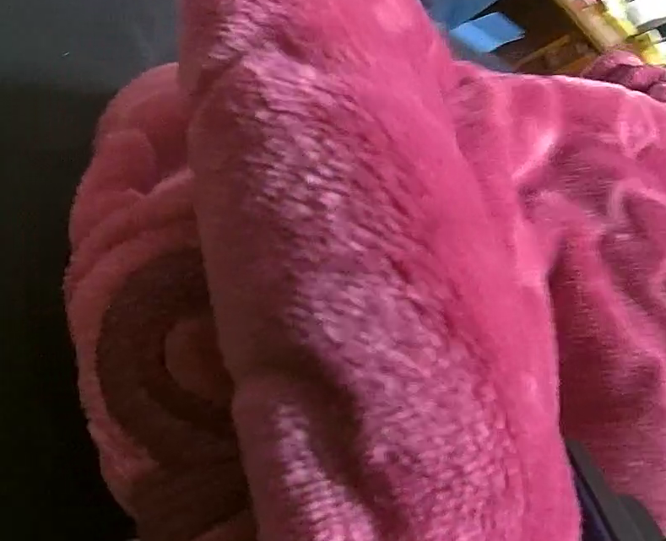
Of pixel (165, 214) and pixel (75, 527), is the latter farther from the camera?

yes

Has pixel (131, 273) got more than 70 millimeters of space between it and the camera?

yes

For this image, determine the depth of the pink fleece garment at (417, 328). In mm, please. A rough figure will do.

67

Does pixel (28, 331) or pixel (142, 414) sit farther from the camera?

pixel (28, 331)

Depth of pixel (214, 419) from the viewer, in mm? A rough figure will do.

83

How far is pixel (165, 214) from pixel (142, 414), in mm? A rough figure will do.

35

How far is pixel (133, 385) from me, looking through this camera, in mm? A rough figure will do.

83

Let me check the distance from pixel (28, 331) to the pink fleece garment at (417, 328). In mm, please. A rough figure will do.

153

